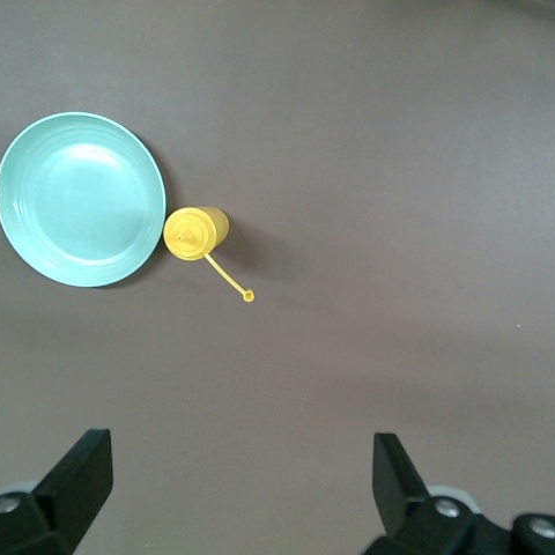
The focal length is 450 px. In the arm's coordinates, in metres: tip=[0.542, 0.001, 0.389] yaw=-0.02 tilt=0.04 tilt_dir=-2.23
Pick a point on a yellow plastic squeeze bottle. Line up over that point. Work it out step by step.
Yellow plastic squeeze bottle: pixel (194, 231)
Spot straight below the gripper: (271, 280)
Offset right in the image ≈ -0.063 m
Offset up in the image ≈ 0.068 m
Image right, in the arm's axes = (cos(yaw), sin(yaw)) = (cos(-0.02), sin(-0.02)) = (1.000, -0.020)
Image up, in the arm's axes = (-sin(yaw), cos(yaw)) = (0.020, 1.000)
Move = offset right × image right + offset up × image up = -0.063 × (1.000, -0.020) + 0.068 × (0.020, 1.000) = (-0.062, 0.069) m
Target = tip + move = (0.542, 0.001) + (-0.062, 0.069) = (0.480, 0.070) m
Length of the move = √((-0.062)² + 0.069²) = 0.093 m
Already lined up (within 0.02 m)? 0.093 ≥ 0.02, so no
